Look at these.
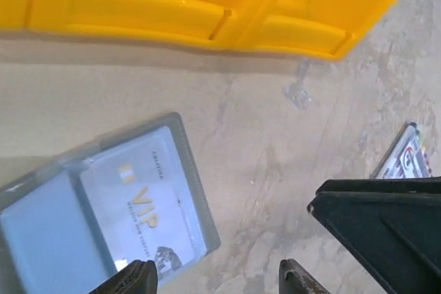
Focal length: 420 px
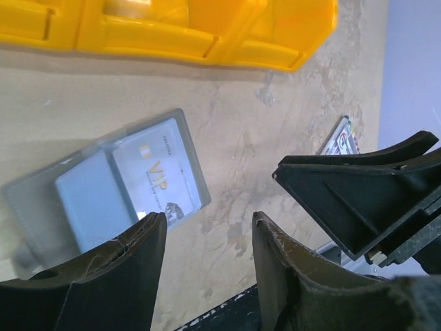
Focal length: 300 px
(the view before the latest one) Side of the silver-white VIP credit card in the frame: left.
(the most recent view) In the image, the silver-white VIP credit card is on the left.
